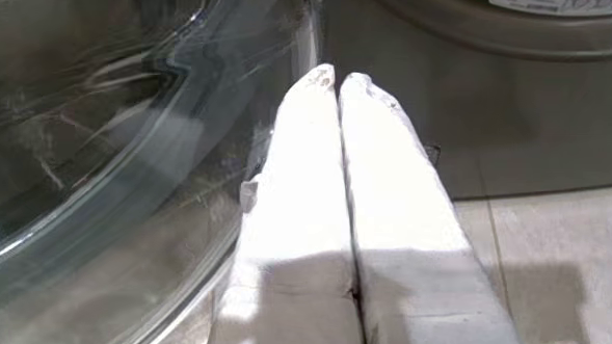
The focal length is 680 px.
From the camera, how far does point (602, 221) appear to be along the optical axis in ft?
2.713

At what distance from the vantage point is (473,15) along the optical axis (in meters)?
0.557

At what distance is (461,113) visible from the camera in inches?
25.65

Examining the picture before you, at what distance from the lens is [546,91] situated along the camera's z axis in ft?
2.075

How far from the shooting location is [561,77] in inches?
24.19

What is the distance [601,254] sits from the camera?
0.806 metres

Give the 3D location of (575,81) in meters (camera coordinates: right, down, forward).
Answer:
(0.244, -0.083, 0.624)

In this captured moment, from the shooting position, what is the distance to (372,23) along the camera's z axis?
53.1cm

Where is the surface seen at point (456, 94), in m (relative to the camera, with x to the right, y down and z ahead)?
(0.136, -0.072, 0.623)

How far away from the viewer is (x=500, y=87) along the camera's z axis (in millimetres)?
618

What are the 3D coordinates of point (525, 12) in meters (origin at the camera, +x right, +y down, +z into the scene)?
(0.183, -0.135, 0.573)

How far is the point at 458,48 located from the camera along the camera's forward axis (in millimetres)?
565
